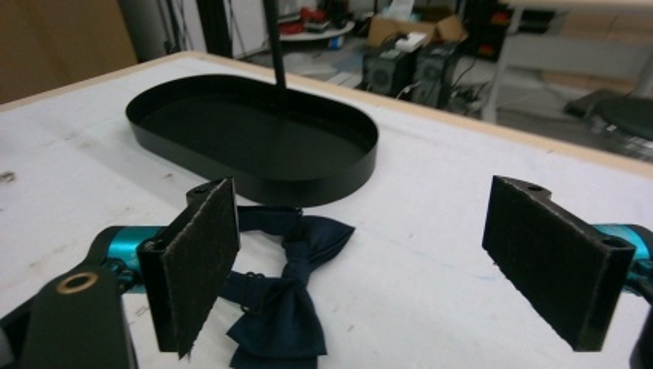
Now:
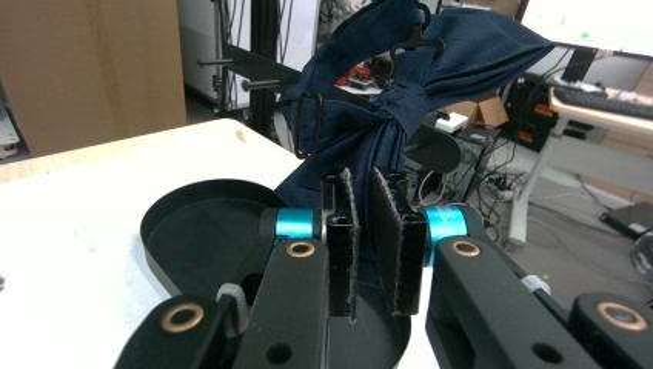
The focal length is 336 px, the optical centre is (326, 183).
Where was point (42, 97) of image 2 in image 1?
out of view
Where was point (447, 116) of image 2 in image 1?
[406, 36]
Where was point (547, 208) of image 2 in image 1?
[514, 111]
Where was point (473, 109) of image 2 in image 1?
[432, 29]
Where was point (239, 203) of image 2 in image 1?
[213, 98]
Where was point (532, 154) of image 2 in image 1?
[493, 65]
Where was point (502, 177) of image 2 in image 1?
[469, 90]
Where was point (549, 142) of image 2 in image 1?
[505, 42]
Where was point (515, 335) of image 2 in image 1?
on the gripper
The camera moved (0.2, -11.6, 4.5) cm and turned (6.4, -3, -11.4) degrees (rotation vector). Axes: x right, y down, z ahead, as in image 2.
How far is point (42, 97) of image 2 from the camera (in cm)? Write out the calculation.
Match in image 1: out of view, so can't triangulate
Depth by eye ≈ 150.5 cm
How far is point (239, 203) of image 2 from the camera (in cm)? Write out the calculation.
Match in image 1: (213, 98)
Lens distortion: small
Without the rotation = (213, 98) rotated by (-6.4, 3, 11.4) degrees = (249, 120)
Parallax in y = 120 - 203 = -83 px
Pixels from centre = 120 - 183 = -63 px
Depth = (focal length × move down - pixels from centre × move ahead) / parallax = (336 × (-11.6) - (-63) × 4.5) / (-83) = (-3897.6 - (-283.5)) / (-83) = -3614.1 / (-83) = 43.5 cm
